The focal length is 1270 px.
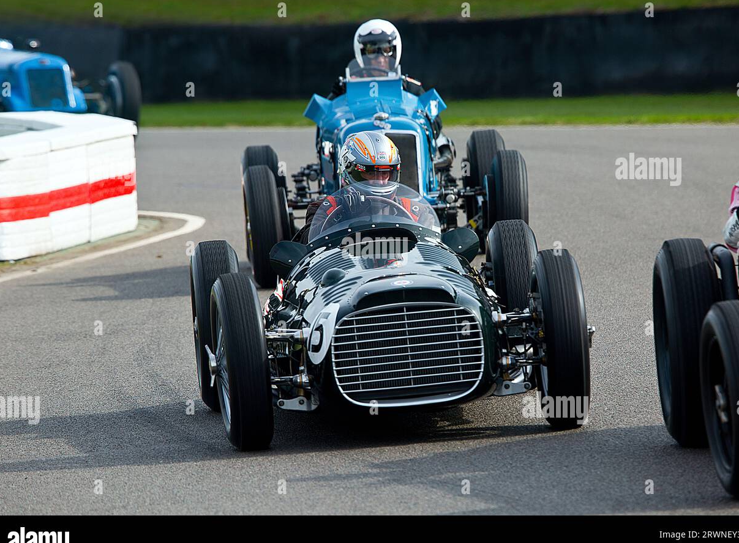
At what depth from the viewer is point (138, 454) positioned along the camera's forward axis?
6.45 m

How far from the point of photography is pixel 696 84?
24.0 m

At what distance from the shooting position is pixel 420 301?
613 centimetres

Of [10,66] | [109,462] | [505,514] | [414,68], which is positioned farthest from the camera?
[414,68]

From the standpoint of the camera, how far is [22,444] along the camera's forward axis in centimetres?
676

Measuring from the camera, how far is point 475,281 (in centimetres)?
670

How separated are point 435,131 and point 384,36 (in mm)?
1402

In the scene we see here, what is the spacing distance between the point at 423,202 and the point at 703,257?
87.8 inches

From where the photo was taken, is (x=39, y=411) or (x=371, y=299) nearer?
(x=371, y=299)

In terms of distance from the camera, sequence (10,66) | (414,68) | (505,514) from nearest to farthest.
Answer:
(505,514) → (10,66) → (414,68)

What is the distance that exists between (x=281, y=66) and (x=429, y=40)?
327cm

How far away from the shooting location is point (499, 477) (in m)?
5.77

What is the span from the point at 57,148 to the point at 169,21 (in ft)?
61.5

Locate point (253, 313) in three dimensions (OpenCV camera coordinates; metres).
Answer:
(-0.56, 0.20, 6.19)

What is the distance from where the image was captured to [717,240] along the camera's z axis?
39.2ft

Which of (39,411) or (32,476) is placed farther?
(39,411)

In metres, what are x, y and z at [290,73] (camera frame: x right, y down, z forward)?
(-1.64, -4.12, 26.46)

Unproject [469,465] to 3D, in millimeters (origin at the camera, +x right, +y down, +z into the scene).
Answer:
(471, 909, 5966)

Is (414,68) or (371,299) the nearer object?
(371,299)

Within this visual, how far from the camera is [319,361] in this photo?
6147 mm

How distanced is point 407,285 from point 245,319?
0.80 m

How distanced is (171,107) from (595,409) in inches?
852
